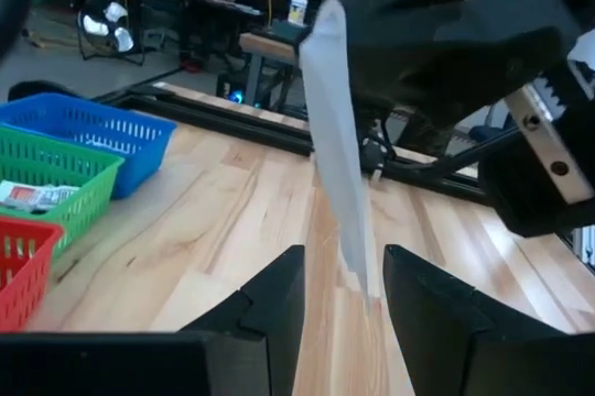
The fingertips lie closer to one of the green bin near (4, 154) and the thin white packet near (323, 47): the thin white packet.
